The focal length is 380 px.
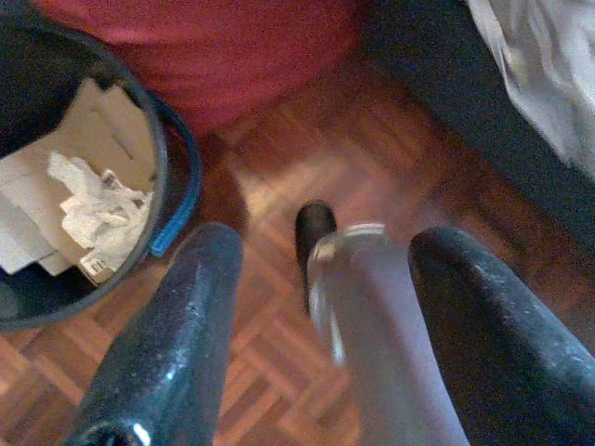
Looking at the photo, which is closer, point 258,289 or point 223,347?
point 223,347

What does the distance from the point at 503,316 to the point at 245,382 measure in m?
0.66

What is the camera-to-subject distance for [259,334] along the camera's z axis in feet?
2.14

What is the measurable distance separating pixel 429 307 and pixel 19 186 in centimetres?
57.8

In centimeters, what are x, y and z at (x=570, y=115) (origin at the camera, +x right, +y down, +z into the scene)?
(30.1, -11.6, 40.7)

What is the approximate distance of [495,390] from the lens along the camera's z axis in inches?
2.51

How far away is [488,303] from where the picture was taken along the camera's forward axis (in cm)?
6.7

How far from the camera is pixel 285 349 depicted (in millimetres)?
654

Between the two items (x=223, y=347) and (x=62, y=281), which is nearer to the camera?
(x=223, y=347)

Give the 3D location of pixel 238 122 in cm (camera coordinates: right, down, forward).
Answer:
(-10.3, -17.5, 66.4)

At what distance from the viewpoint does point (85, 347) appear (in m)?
0.66

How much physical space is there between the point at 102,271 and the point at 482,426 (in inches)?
20.43

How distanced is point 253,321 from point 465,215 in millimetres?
415

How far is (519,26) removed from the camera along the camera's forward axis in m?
0.38

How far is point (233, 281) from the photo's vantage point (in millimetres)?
84

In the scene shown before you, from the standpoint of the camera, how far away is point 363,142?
0.66 m

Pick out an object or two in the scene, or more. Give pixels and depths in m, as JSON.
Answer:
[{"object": "trash bin", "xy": [172, 177], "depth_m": 0.390}]
